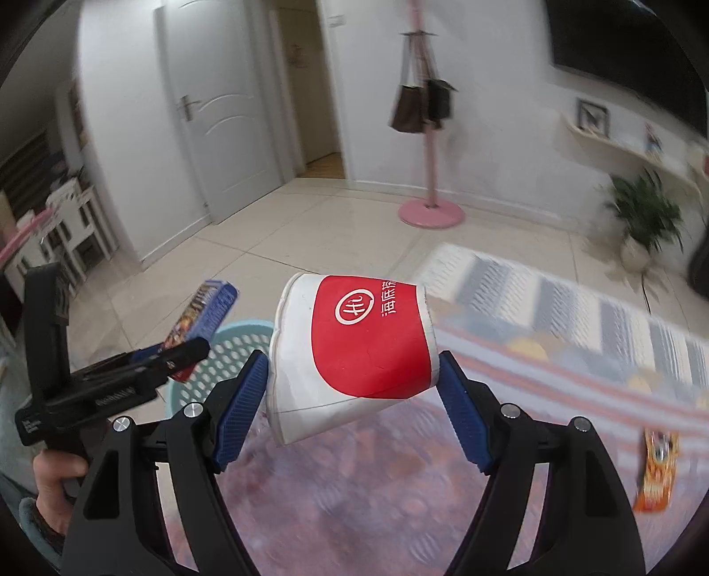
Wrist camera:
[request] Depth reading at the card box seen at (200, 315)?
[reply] Somewhere near 0.19 metres.
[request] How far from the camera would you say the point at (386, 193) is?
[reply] I'd say 1.79 metres.
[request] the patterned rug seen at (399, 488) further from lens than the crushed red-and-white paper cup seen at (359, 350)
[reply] yes
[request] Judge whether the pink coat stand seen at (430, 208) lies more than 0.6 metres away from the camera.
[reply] yes
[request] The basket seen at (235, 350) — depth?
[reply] Maybe 0.50 metres.
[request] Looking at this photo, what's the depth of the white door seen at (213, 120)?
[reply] It's about 1.51 metres away.
